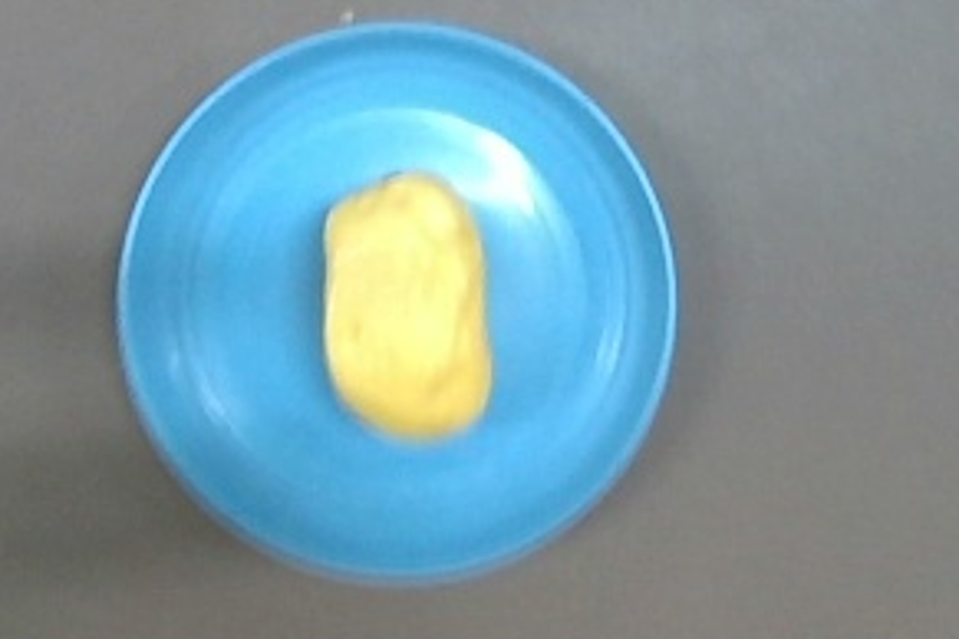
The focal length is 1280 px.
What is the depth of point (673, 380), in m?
0.47
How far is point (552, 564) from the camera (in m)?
0.48
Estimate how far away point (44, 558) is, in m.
0.48
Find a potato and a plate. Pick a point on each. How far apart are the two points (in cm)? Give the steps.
Potato: pixel (410, 311), depth: about 43.2 cm
Plate: pixel (205, 413), depth: about 46.2 cm
Offset across the image: about 8.5 cm
Depth offset = 46.2 - 43.2 = 3.0 cm
Distance = sqrt(offset across the image^2 + depth offset^2) = sqrt(8.5^2 + 3.0^2) = 9.0 cm
